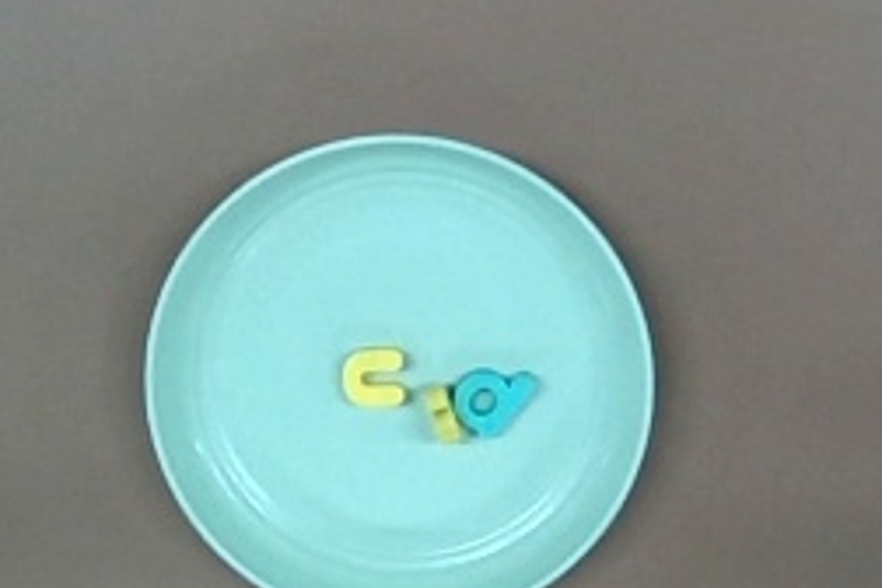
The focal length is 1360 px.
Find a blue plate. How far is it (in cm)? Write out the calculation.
Pixel: (425, 246)
Edge pixels: (148, 383), (652, 383)
Size in the image = 652 - 148 = 504 px
True size ≈ 19.8 cm
Depth = focal length * true size / size in the image = 1360 * 19.8 / 504 = 53.4 cm
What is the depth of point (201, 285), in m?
0.533
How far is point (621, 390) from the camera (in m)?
0.538
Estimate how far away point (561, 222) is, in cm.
52.9
